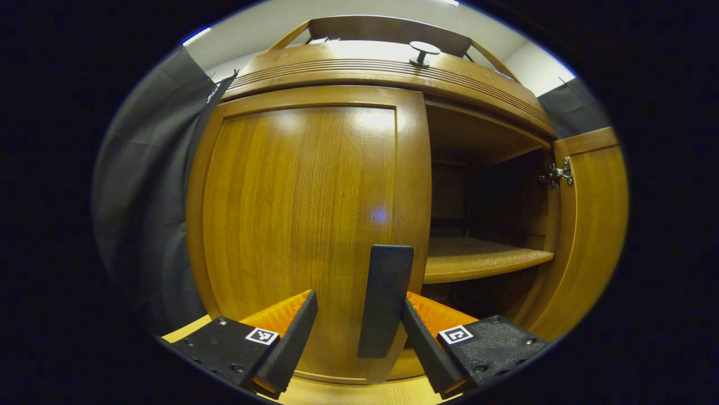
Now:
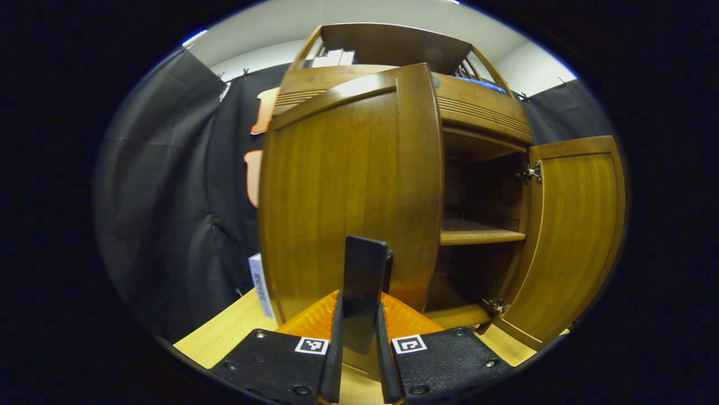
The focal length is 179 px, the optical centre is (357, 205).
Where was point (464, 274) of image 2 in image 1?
[469, 302]
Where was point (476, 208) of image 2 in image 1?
[485, 224]
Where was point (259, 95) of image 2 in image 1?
hidden
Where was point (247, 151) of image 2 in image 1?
hidden
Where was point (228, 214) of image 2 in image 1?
hidden
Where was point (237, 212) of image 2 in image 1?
hidden
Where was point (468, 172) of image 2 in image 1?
[474, 181]
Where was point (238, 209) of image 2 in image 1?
hidden
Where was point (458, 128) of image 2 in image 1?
[471, 109]
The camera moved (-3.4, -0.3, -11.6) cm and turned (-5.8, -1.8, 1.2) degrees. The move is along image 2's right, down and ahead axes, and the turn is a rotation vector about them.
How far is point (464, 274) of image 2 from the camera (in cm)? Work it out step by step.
Match in image 1: (469, 302)
Lens distortion: too large to triangulate
Estimated depth ≈ 53.0 cm
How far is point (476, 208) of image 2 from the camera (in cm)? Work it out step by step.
Match in image 1: (485, 224)
Lens distortion: too large to triangulate
Estimated depth ≈ 50.6 cm
